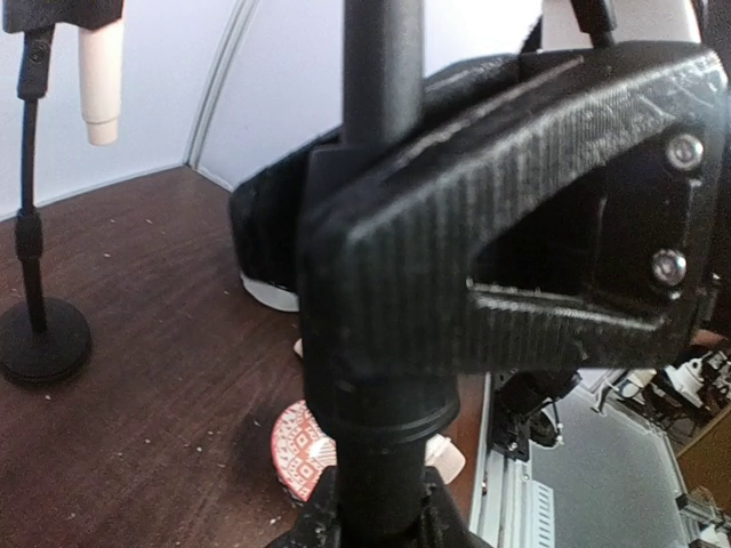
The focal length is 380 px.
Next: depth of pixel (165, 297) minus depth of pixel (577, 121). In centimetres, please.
approx. 37 cm
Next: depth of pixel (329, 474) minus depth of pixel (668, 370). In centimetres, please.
approx. -96 cm
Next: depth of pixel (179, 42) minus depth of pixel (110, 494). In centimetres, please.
approx. 31 cm
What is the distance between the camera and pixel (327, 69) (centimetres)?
approx. 63 cm
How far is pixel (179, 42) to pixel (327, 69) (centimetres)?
approx. 28 cm
